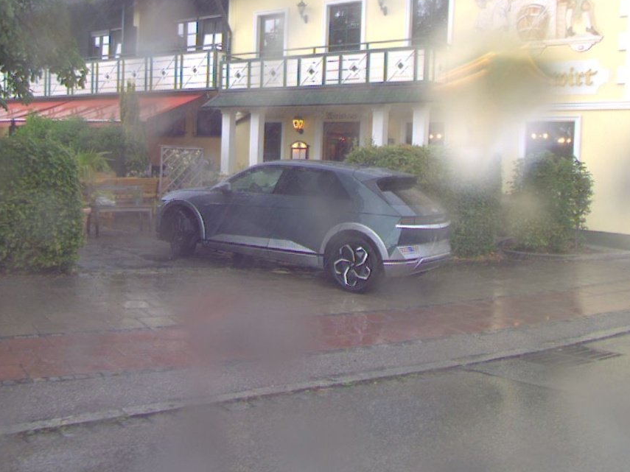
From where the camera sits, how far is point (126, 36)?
878 inches

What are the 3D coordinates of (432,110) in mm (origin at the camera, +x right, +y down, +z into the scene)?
(2689, -2817, 17208)

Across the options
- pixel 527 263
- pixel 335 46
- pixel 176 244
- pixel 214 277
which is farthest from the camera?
pixel 335 46

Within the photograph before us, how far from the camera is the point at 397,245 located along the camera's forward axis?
30.9 ft

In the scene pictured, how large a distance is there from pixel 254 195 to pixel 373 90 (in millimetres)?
6916

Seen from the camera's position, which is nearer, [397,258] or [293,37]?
[397,258]

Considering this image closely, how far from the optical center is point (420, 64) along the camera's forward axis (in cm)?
1590

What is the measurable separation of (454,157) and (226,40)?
31.1 ft

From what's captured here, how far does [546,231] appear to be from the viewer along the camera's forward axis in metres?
15.1

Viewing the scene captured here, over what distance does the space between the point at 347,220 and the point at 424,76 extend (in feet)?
24.6

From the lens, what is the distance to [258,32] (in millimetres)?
19878

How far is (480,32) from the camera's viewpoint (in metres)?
16.5

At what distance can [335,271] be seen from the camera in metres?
9.68

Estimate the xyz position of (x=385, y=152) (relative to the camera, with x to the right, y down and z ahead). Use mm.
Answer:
(1130, -1339, 12137)

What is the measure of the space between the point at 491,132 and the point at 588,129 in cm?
195

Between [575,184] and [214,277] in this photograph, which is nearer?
[214,277]

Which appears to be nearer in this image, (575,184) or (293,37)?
(575,184)

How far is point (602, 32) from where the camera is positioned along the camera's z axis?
15234mm

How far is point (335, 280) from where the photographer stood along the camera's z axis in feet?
31.6

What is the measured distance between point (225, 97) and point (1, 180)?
1086 centimetres

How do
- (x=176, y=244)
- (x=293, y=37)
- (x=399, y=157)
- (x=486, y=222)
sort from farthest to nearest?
(x=293, y=37) → (x=486, y=222) → (x=399, y=157) → (x=176, y=244)

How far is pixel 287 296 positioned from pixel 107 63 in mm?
16005

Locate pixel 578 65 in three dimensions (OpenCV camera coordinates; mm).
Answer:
(5319, -3362, 15507)
